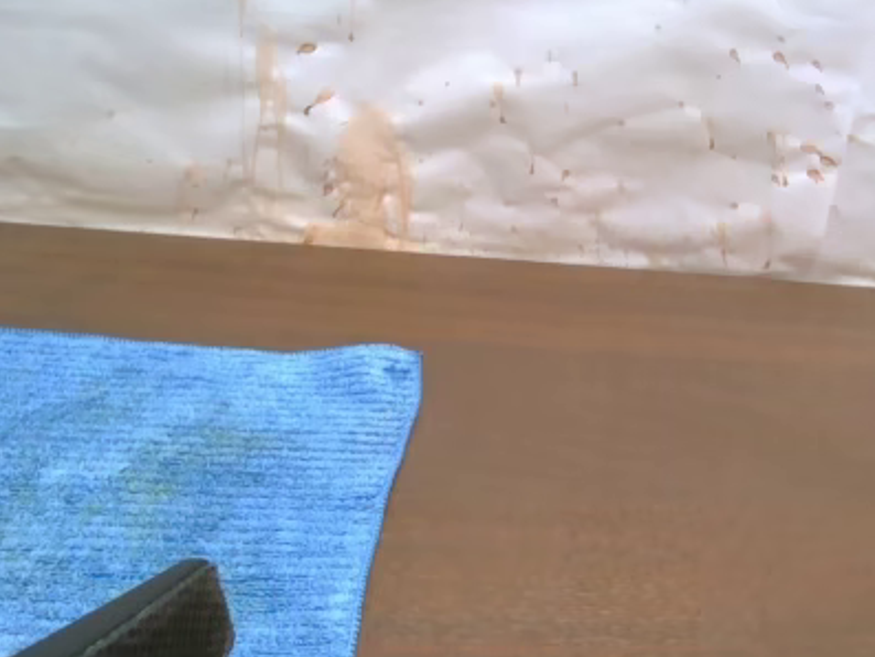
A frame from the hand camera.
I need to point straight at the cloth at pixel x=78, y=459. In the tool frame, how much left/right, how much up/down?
24.0 centimeters to the left / 13.2 centimeters down.
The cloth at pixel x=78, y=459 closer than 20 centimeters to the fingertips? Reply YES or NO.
NO.
